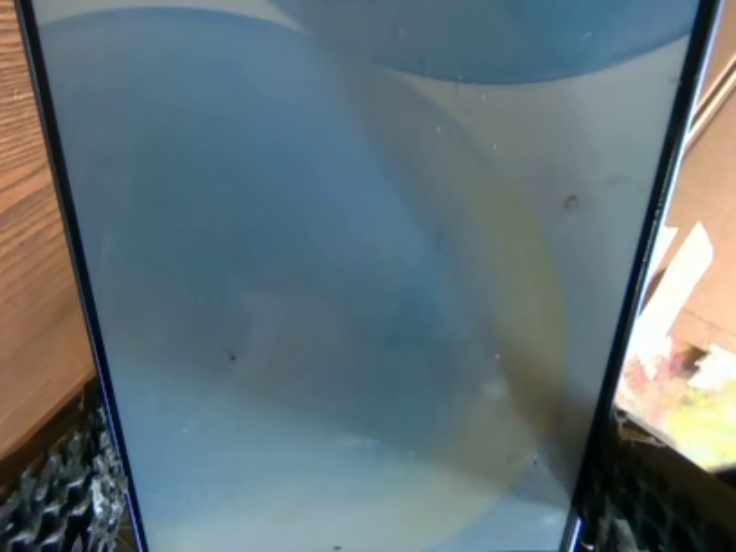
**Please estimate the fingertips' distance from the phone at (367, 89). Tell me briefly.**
58 mm from the fingertips.

